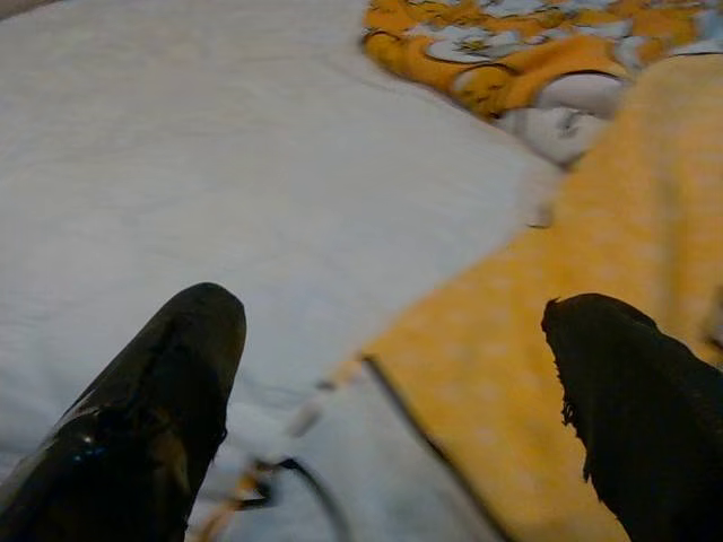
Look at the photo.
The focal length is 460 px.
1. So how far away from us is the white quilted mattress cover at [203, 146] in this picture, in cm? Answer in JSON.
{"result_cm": 50}
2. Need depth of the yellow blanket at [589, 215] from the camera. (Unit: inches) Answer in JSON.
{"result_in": 12}
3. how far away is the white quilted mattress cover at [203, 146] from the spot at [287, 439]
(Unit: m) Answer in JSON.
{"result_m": 0.36}
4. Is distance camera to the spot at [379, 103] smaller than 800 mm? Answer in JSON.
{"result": true}
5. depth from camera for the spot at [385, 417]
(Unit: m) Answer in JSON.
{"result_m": 0.26}
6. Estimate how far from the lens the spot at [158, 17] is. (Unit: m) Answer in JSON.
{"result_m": 0.92}
